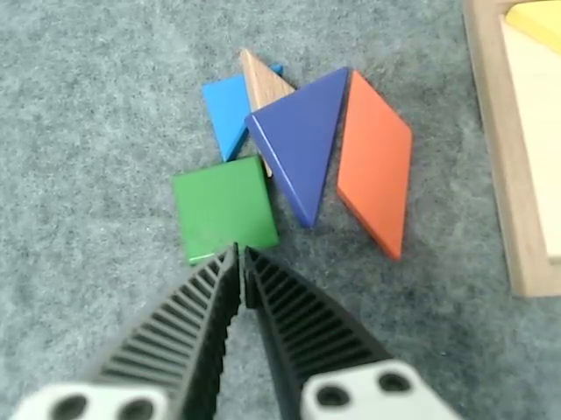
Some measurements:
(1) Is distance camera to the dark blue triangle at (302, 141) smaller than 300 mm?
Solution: yes
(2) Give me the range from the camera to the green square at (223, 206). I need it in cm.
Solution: I'd say 14.1 cm.
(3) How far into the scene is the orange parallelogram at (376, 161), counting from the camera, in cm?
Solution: It's roughly 14.4 cm from the lens.
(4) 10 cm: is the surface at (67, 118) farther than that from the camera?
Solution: yes
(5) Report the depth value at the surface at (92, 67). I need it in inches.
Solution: Looks like 7.0 in.
